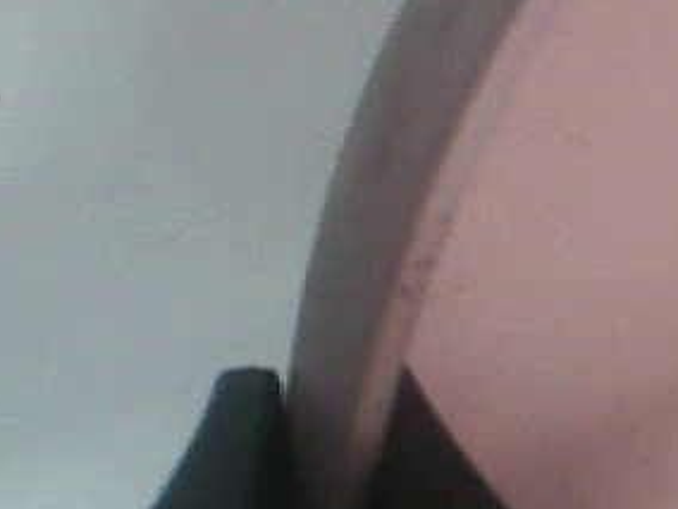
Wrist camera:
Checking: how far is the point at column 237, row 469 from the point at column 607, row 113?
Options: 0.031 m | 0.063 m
0.063 m
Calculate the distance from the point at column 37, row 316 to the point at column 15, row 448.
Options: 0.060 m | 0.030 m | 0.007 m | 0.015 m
0.030 m
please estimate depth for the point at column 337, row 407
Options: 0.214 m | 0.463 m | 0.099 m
0.099 m
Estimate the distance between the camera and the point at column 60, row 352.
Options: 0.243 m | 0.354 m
0.243 m
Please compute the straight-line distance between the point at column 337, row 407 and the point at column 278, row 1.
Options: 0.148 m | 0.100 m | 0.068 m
0.148 m
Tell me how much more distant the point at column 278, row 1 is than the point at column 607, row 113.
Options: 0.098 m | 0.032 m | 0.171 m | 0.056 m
0.098 m
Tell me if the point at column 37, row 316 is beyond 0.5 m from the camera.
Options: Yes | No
No
